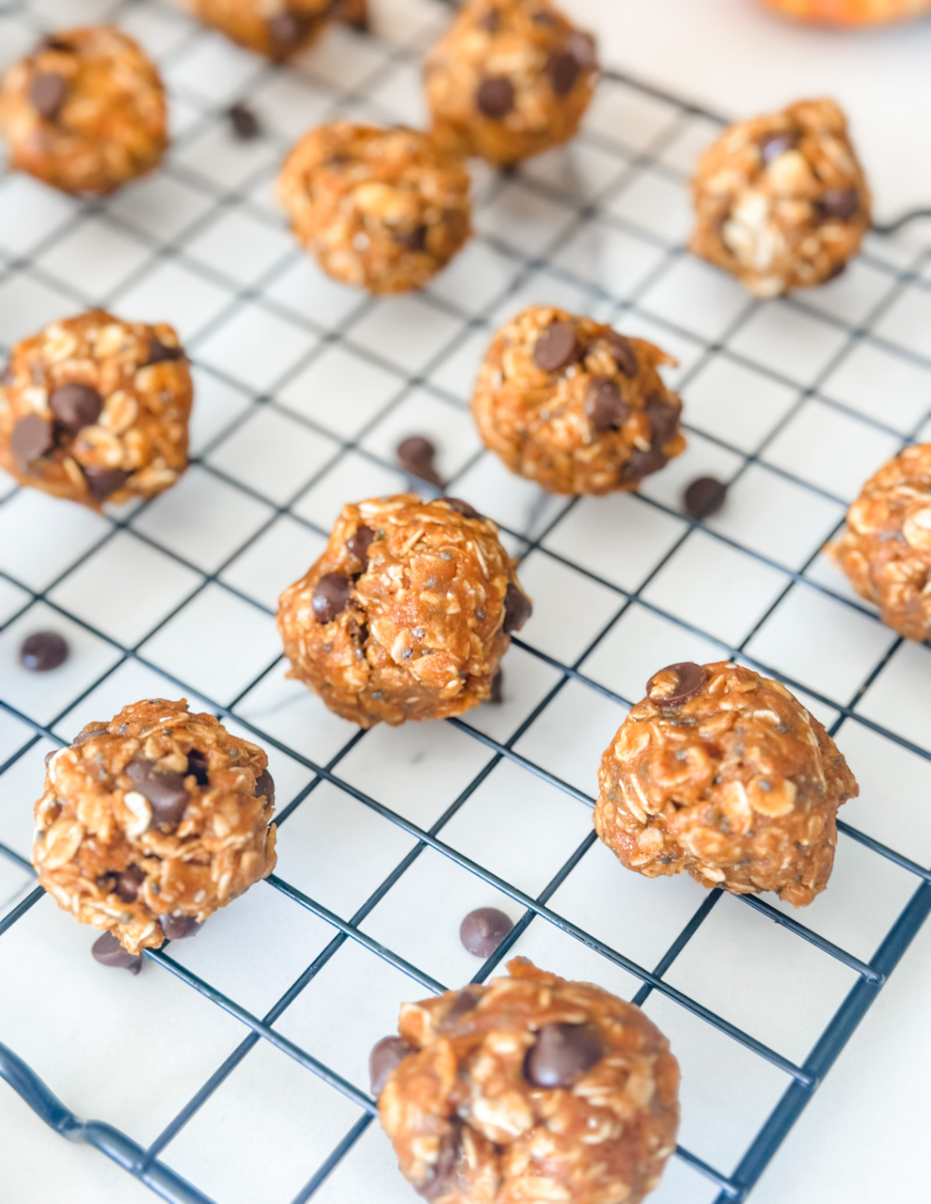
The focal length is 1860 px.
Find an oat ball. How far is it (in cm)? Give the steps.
Position in the image: (723, 784)
Edges: (616, 733), (836, 839)
Apparent size = √((836 − 616)² + (839 − 733)²) = 244 px
Actual size ≈ 3.2 cm
Distance from the camera = focal length × actual size ÷ apparent size = 1860 × 3.2 ÷ 244 = 24.4 cm
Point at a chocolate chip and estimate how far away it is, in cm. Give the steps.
Position in the image: (563, 1055)
Edges: (525, 1076), (598, 1034)
Apparent size = √((598 − 525)² + (1076 − 1034)²) = 84 px
Actual size ≈ 1.0 cm
Distance from the camera = focal length × actual size ÷ apparent size = 1860 × 1.0 ÷ 84 = 22.1 cm
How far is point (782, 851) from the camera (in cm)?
24.2
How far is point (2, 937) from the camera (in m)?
0.26
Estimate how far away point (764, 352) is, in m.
0.32
